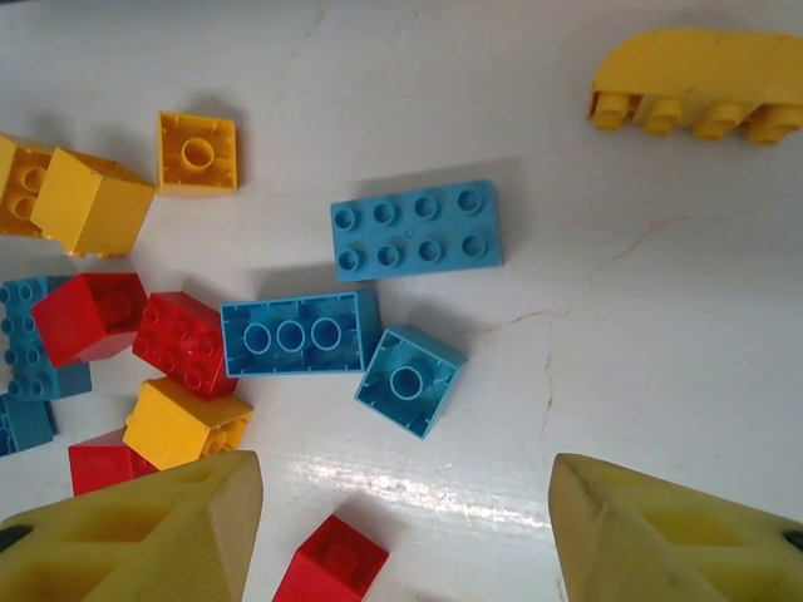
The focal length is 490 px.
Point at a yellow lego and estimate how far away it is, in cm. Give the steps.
Location: (709, 82)
Opposite edges: (694, 134), (700, 30)
Size in the image = √((700 - 694)² + (134 - 30)²) = 104 px
Actual size ≈ 3.3 cm
Distance = focal length · actual size / size in the image = 490 · 3.3 / 104 = 15.5 cm
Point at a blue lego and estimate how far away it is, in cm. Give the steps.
Location: (414, 370)
Opposite edges: (388, 417), (431, 338)
Size in the image = √((431 - 388)² + (417 - 338)²) = 90 px
Actual size ≈ 3.5 cm
Distance = focal length · actual size / size in the image = 490 · 3.5 / 90 = 19.1 cm
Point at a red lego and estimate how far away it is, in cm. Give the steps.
Location: (180, 337)
Opposite edges: (170, 376), (213, 310)
Size in the image = √((213 - 170)² + (376 - 310)²) = 79 px
Actual size ≈ 3.5 cm
Distance = focal length · actual size / size in the image = 490 · 3.5 / 79 = 21.7 cm
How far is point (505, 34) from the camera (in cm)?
19.0
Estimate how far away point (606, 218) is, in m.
0.181
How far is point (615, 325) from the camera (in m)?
0.182
